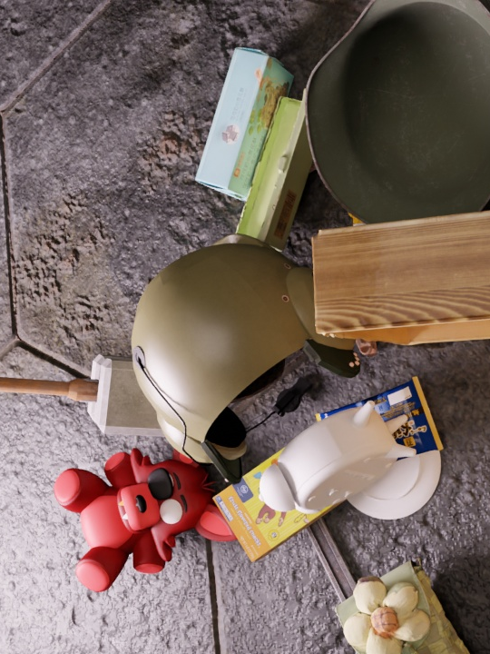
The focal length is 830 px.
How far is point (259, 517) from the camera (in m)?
0.971
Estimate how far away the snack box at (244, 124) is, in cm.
103.6
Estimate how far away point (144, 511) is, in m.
0.977
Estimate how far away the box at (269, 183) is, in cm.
100.3
